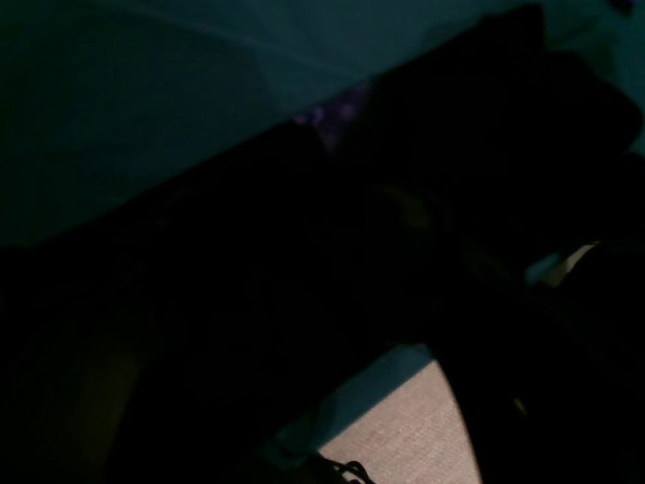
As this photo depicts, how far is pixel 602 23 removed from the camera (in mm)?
383

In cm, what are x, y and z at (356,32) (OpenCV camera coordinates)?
(2.6, -16.2, 28.6)

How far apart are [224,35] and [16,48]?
0.416 ft

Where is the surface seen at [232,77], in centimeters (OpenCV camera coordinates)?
(-6.2, -11.3, 24.7)

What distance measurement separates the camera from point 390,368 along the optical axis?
246 mm

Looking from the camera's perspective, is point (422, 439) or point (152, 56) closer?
point (152, 56)

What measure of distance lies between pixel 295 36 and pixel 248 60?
0.043m

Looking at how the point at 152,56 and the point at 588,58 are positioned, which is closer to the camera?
the point at 152,56

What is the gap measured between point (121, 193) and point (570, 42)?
1.377 ft

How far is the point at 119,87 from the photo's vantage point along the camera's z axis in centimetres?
22.3

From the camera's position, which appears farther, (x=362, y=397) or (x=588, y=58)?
(x=588, y=58)

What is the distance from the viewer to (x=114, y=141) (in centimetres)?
21.6

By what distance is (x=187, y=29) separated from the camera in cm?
24.3

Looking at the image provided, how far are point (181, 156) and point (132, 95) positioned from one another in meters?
0.050

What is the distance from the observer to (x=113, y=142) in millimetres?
216

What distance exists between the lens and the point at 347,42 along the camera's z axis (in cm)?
28.2

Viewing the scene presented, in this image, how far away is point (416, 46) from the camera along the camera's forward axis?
0.301 m

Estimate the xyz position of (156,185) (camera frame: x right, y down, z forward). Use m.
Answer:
(-0.102, -0.035, 0.219)

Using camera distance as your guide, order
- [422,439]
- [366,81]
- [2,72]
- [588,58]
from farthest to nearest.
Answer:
[422,439] > [588,58] > [366,81] > [2,72]

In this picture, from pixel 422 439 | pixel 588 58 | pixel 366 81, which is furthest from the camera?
pixel 422 439

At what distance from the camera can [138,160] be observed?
0.218 meters

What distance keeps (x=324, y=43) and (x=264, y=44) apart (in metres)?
0.046

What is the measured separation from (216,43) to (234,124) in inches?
2.36
